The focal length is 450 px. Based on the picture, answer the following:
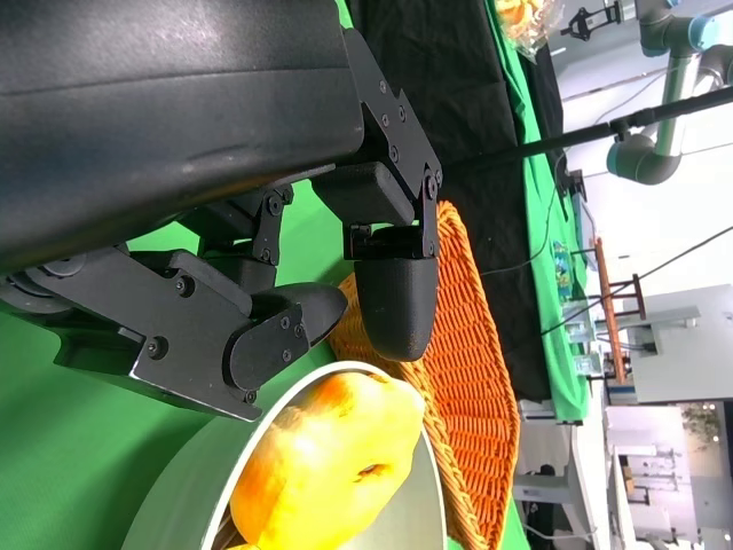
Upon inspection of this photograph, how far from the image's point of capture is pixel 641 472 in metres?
7.10

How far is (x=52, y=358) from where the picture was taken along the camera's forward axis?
191mm

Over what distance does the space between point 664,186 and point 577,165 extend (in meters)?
0.34

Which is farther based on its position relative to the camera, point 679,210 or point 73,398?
point 679,210

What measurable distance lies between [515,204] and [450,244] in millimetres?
488

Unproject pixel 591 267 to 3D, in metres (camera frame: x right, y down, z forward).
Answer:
(0.684, -0.025, 1.418)

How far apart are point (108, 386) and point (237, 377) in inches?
6.11

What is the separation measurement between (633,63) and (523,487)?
1475mm

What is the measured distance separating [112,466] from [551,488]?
1.35 m

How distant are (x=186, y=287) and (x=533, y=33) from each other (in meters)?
0.94

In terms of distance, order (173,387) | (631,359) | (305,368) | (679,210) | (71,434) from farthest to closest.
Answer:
(679,210) > (631,359) > (305,368) > (71,434) > (173,387)

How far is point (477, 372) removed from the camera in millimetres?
503

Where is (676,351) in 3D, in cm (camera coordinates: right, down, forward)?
(89.9, 22.6, 132.9)

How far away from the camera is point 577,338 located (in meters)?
1.02

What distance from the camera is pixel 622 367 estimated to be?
44.76 inches

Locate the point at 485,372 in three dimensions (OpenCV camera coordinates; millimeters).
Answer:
(122, 109, 502)

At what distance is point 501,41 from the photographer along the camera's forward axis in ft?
2.60

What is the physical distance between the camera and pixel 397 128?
12.1cm

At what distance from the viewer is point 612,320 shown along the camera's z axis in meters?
1.15

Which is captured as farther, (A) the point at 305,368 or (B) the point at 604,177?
(B) the point at 604,177

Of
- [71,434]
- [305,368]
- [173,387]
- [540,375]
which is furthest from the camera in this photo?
[540,375]

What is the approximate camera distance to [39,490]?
180mm

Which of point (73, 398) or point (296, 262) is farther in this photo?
point (296, 262)
